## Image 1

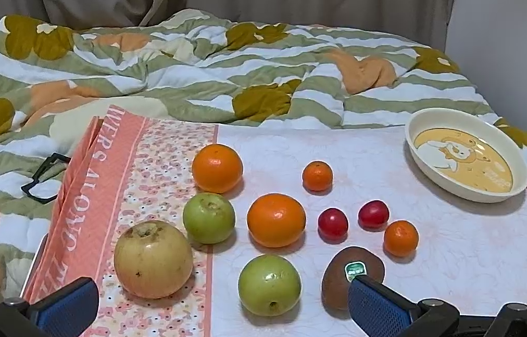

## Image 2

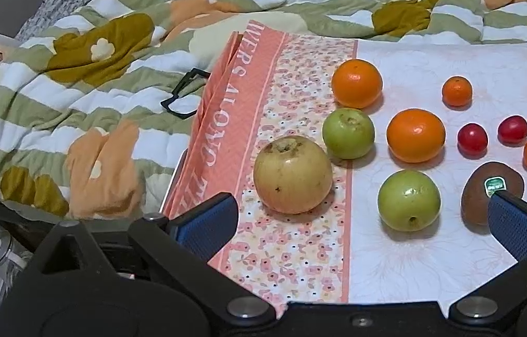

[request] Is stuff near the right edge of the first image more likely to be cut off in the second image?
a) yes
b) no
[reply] a
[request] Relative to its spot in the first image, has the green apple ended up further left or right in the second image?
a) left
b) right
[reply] b
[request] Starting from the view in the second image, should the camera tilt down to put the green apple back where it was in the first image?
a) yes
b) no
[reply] b
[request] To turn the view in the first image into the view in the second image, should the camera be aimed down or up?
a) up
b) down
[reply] b
